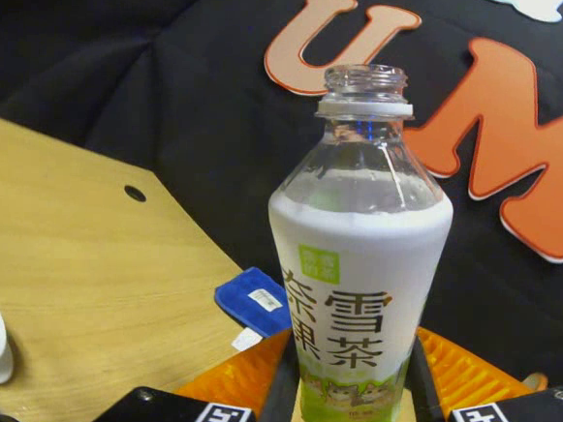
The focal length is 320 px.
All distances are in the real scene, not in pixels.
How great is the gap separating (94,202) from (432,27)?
0.591 m

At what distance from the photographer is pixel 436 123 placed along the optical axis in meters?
0.361

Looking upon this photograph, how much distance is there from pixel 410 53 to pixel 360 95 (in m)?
0.434

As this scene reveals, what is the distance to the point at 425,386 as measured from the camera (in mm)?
82

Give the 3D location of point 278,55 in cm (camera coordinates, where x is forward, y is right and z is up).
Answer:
(52.1, -2.0, 33.4)

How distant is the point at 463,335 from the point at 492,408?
349 mm

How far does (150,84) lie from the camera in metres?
0.645

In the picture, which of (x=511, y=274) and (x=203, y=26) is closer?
(x=511, y=274)

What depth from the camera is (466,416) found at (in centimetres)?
5.5

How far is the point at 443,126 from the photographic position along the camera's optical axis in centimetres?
35.6

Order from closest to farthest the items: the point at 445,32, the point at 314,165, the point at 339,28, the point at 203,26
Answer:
the point at 314,165
the point at 445,32
the point at 339,28
the point at 203,26

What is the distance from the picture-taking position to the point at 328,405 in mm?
109

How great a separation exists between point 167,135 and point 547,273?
766 mm

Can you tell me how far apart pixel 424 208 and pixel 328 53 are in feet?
1.645

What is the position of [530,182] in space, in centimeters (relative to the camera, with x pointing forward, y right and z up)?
(28.8, 30.5, 3.8)

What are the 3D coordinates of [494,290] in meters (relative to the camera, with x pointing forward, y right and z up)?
(0.308, 0.262, -0.121)

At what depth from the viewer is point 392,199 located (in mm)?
74

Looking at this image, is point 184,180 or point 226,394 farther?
point 184,180

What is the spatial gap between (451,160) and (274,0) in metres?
0.567

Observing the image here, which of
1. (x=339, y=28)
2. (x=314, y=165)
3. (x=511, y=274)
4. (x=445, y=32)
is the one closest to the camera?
(x=314, y=165)

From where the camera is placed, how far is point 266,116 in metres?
0.519

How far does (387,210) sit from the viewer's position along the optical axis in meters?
0.073

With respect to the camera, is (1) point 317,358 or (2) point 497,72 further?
(2) point 497,72
